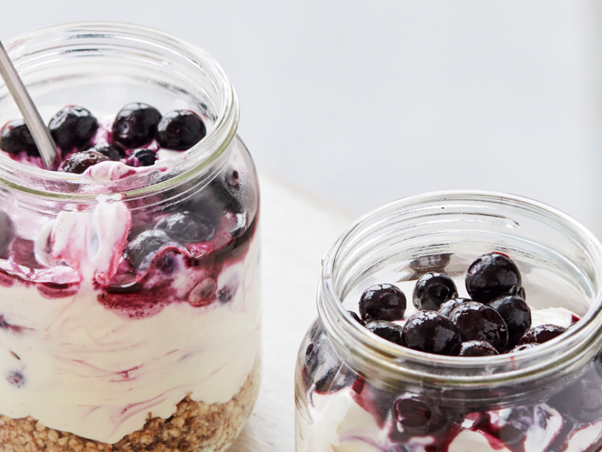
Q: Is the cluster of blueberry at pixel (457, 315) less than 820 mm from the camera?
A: yes
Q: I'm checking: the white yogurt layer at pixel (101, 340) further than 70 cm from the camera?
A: no
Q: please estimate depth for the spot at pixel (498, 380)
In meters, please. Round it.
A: approx. 0.38 m
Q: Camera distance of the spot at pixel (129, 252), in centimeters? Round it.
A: approx. 42 cm
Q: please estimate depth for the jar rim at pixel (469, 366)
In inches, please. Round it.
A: approx. 15 in
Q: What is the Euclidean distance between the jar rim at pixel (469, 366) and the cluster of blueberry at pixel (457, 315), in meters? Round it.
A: approx. 0.02 m
